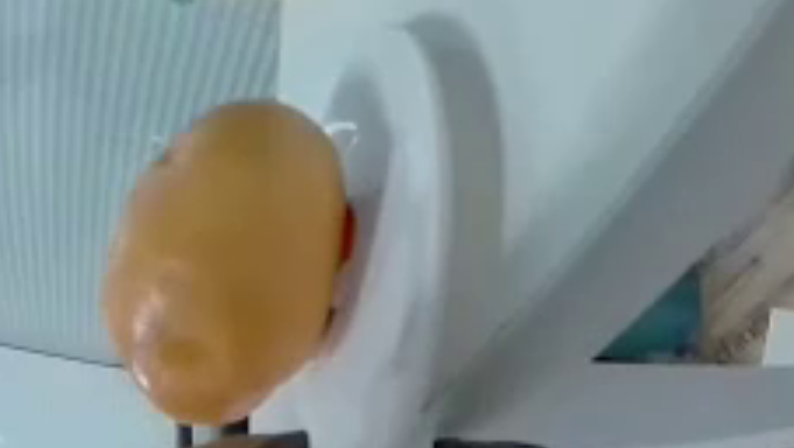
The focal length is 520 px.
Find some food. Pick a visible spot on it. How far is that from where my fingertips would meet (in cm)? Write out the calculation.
Where the fingertips would meet: at (330, 425), depth ≈ 10.7 cm
Food: at (232, 229), depth ≈ 12.1 cm
Forward = object depth - fingertip depth = 12.1 - 10.7 = 1.4 cm
Right of the fingertips ≈ -2.4 cm
Down from the fingertips ≈ -4.1 cm
Distance = √(forward² + right² + down²) = √(1.4² + (-2.4)² + (-4.1)²) = 5.0 cm
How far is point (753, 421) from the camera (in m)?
0.251
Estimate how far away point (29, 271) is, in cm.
91.6
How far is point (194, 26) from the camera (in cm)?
65.9
